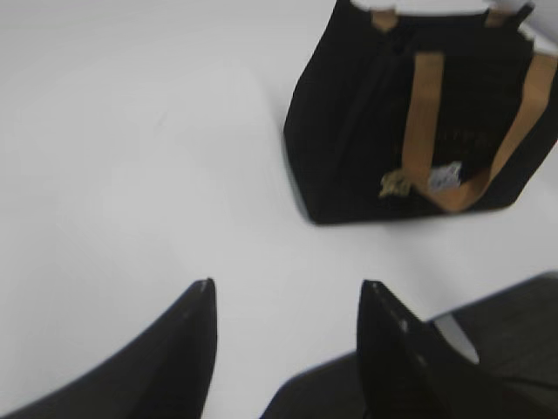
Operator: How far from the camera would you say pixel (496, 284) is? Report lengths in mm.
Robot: 419mm
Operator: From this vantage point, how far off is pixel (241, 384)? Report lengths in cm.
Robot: 33.8cm
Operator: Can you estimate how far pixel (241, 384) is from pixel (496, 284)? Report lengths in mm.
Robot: 262mm
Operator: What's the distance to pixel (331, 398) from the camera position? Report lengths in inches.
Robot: 13.3in
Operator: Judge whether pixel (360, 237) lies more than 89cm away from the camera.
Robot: no
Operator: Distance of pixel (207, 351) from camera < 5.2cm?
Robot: no
